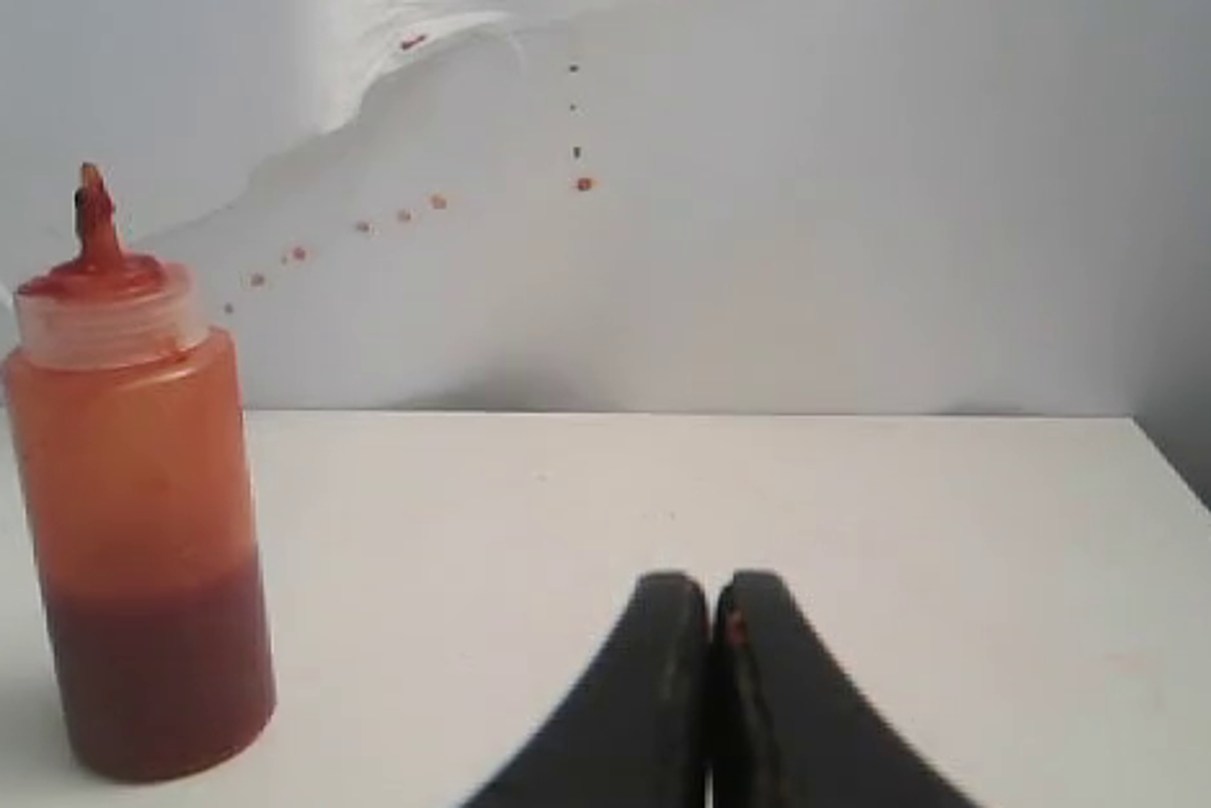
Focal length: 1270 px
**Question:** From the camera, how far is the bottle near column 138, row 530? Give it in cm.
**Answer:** 41 cm

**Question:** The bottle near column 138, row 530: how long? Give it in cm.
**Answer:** 21 cm

